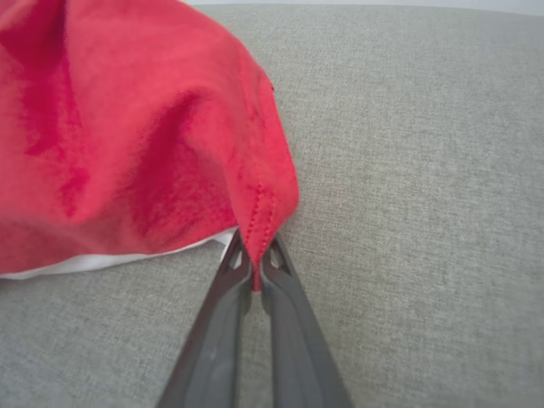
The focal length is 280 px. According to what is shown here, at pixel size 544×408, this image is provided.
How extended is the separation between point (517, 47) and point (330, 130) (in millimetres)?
129

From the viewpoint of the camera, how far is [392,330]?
0.285ft

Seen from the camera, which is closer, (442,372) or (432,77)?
(442,372)

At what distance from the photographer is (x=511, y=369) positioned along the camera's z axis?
7.7cm

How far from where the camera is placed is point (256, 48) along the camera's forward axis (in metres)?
0.192

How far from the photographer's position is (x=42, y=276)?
11.5 centimetres

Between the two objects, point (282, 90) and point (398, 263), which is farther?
point (282, 90)

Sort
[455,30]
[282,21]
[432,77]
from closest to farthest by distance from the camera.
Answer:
[432,77] < [455,30] < [282,21]

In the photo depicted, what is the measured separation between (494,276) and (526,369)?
0.029m

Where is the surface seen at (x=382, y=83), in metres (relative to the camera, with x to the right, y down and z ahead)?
(0.059, -0.064, 0.153)

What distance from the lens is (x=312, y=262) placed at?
102 millimetres

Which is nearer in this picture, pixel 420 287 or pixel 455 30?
pixel 420 287

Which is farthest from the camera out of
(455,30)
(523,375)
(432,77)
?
(455,30)

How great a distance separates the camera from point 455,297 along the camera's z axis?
90 mm

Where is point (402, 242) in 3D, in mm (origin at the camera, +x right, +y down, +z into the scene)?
(48, 14, 102)

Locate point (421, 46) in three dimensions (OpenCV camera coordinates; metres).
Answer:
(0.090, -0.095, 0.172)

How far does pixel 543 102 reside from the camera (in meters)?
0.133

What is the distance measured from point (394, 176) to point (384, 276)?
1.74 inches

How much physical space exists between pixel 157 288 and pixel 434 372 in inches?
3.93

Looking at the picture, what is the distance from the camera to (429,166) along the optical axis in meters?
0.118

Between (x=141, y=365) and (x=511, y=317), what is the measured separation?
0.125 meters

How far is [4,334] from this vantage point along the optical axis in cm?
10.5

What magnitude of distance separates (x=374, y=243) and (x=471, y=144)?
67 millimetres
